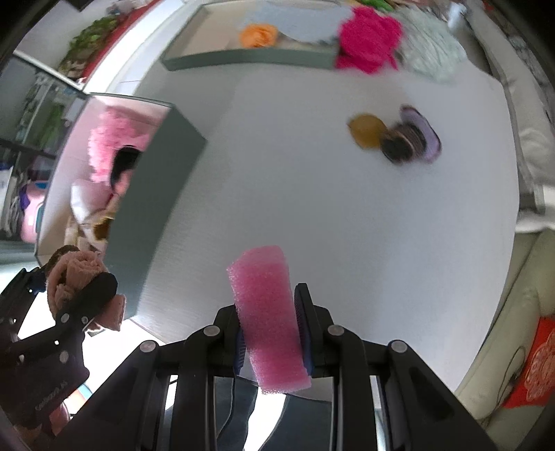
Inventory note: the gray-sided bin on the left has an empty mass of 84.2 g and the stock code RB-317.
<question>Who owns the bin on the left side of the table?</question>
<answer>I can't tell from the photo who owns the bin.</answer>
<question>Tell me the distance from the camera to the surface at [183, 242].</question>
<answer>The depth is 22.7 cm.</answer>
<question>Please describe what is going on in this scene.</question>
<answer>A black robot gripper reaches over a pale tabletop, with a long pink object at its jaws. Another black gripper at the left holds something brownish and soft near a bin of soft-looking items. More small, colorful things lie toward the far side of the table.</answer>
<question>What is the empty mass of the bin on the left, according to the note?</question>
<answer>The note gives the bin's empty mass as 84.2 g.</answer>
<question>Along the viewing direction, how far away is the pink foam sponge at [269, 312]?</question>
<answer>Close to 8.9 cm.</answer>
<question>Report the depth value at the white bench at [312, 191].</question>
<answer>About 21.0 cm from the camera.</answer>
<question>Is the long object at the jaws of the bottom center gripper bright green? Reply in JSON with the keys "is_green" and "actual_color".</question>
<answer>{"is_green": false, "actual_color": "pink"}</answer>
